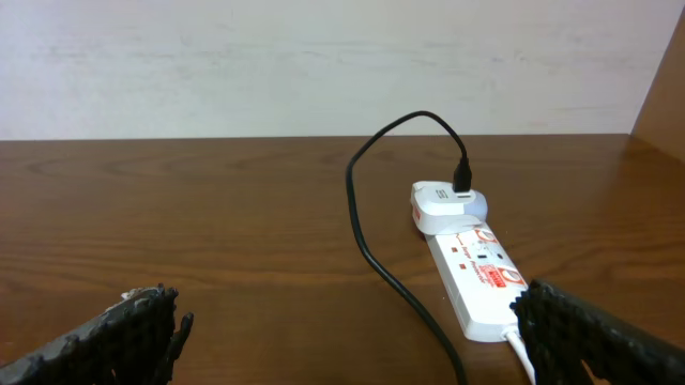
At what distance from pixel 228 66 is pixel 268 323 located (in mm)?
418

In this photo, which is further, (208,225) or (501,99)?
(501,99)

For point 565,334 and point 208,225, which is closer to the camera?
point 565,334

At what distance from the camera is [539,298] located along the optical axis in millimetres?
85

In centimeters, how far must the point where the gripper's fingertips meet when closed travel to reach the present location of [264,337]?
20.1

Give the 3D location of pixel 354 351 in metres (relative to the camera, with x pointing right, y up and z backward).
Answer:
(0.012, -0.120, -0.260)

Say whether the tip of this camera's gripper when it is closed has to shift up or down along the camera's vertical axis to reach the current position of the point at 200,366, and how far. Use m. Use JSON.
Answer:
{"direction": "down", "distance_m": 0.092}

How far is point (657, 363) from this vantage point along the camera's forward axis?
0.180 feet

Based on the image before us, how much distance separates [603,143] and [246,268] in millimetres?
616

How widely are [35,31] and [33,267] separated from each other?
38.5cm

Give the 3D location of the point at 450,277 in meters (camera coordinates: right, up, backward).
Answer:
(0.096, -0.075, -0.302)

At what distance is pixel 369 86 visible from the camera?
574mm

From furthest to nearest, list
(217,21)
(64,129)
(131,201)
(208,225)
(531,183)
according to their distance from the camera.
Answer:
(64,129) > (217,21) > (531,183) > (131,201) > (208,225)

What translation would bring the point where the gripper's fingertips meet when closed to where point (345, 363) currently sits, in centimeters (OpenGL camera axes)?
(0.4, -9.0, -15.7)

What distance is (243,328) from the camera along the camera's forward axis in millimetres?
277

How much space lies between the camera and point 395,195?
1.466ft

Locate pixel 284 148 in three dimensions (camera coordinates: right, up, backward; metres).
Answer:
(-0.091, 0.070, -0.571)

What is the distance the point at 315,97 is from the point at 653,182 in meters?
0.508

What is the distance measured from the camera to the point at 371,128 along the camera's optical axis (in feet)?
2.015

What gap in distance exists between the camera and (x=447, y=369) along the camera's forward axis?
0.248 meters

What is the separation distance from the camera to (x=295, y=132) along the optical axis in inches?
23.96

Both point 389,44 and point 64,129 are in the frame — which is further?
point 64,129

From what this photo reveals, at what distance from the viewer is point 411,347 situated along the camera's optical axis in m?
0.263

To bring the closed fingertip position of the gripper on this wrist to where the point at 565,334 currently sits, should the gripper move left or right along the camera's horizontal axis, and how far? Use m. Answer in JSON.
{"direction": "right", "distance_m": 0.050}

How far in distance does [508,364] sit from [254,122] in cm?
50.0

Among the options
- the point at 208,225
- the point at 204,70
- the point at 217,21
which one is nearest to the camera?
the point at 208,225

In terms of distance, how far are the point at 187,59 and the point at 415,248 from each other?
447mm
